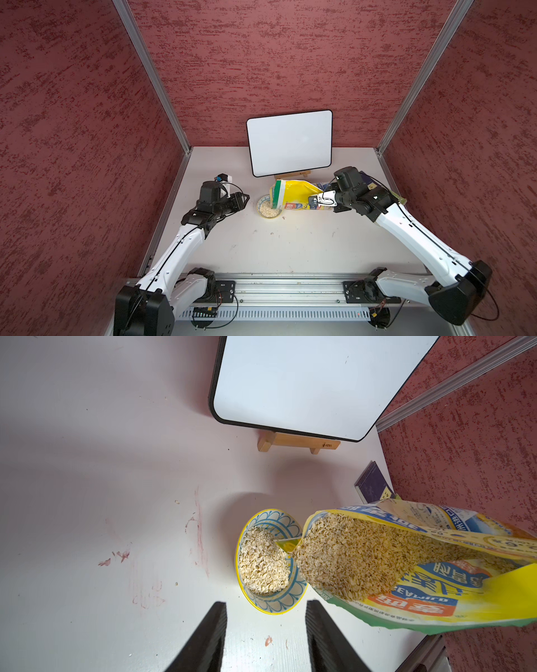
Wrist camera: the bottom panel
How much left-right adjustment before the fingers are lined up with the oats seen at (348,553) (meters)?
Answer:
right by 0.08 meters
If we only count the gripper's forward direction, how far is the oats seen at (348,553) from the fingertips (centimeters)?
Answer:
around 9 centimeters
